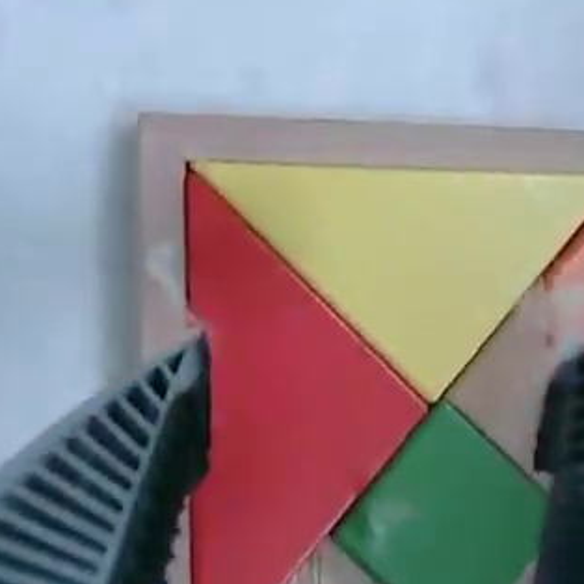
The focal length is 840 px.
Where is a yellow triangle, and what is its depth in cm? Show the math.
Position in the image: (406, 244)
Edges: (399, 373), (405, 167)
Span in the image = √((405 - 399)² + (373 - 167)²) = 206 px
Physical span ≈ 4.1 cm
Depth = focal length · physical span / span in the image = 840 · 4.1 / 206 = 16.7 cm
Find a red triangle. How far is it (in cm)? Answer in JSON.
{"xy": [276, 404], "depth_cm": 15.8}
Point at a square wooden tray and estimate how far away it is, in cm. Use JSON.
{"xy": [406, 129], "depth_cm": 17.3}
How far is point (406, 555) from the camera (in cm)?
15.9
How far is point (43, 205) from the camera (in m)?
0.17
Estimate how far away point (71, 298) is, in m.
0.16
